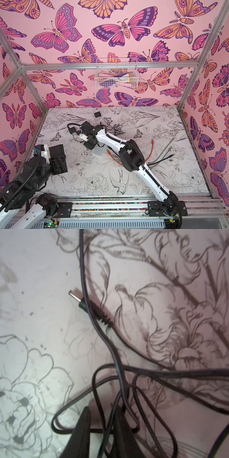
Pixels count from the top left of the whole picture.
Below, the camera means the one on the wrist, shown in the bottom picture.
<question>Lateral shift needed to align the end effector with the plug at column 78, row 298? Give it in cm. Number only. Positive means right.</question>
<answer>-1.5</answer>
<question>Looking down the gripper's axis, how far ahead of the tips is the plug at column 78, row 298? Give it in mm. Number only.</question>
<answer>34</answer>
